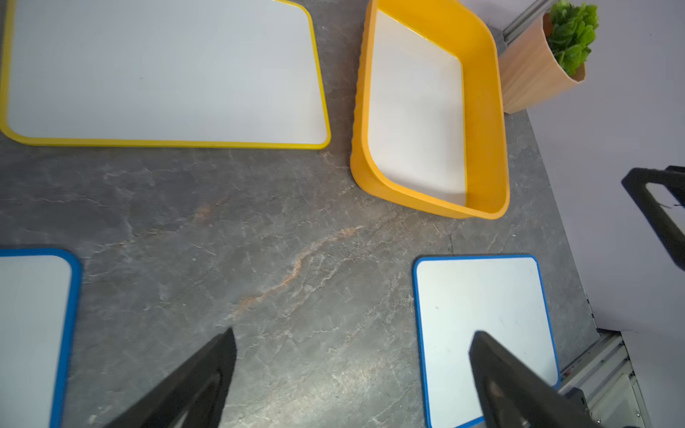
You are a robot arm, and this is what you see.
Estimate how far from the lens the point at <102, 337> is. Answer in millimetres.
201 mm.
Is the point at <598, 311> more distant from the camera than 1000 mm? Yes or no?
No.
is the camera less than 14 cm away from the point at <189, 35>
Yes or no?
No.
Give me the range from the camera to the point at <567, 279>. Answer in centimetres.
49.5 cm.
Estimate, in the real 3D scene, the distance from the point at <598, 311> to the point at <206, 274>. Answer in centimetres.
74.0 cm.
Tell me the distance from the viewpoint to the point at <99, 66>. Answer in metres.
0.236 m.
